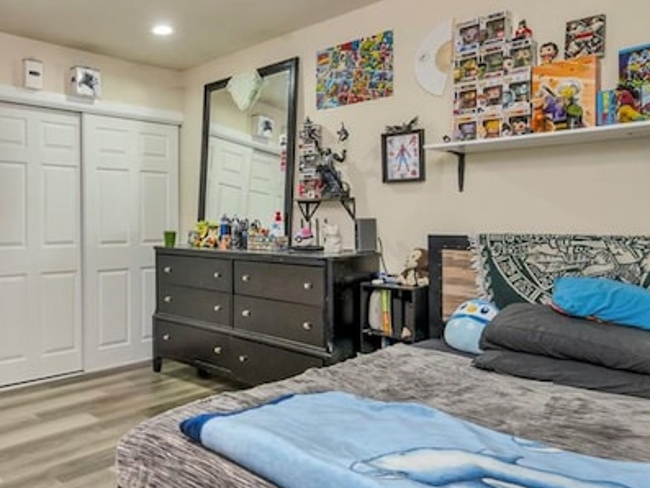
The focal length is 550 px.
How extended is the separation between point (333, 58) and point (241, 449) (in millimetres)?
2926

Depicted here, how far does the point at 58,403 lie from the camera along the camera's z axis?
11.0 ft

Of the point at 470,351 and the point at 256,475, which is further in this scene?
the point at 470,351

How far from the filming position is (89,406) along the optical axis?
332cm

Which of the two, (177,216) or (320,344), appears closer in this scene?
(320,344)

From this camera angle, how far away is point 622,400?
1.90 meters

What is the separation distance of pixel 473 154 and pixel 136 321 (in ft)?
9.65

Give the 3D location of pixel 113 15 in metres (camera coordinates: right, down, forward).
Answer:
(-1.32, -1.41, 3.45)

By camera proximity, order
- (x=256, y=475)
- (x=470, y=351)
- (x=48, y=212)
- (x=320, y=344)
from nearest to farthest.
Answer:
(x=256, y=475)
(x=470, y=351)
(x=320, y=344)
(x=48, y=212)

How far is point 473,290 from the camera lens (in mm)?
2832

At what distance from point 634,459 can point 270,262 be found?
7.30ft

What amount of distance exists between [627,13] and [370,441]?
231 cm

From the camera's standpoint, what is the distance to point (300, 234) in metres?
3.64

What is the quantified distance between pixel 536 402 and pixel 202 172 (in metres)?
3.24

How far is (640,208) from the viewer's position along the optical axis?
100.0 inches

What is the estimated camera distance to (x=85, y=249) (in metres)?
4.11

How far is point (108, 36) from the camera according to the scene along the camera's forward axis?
3814 mm

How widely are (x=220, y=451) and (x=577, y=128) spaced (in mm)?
2114

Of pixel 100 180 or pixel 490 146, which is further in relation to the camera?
pixel 100 180

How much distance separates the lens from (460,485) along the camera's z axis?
104 centimetres

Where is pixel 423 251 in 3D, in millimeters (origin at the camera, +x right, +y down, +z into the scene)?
(542, 48, 3164)

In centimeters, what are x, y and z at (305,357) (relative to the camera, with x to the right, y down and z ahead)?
(-12, 65, 311)

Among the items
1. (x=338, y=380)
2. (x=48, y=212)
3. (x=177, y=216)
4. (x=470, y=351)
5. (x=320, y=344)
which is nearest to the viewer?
(x=338, y=380)
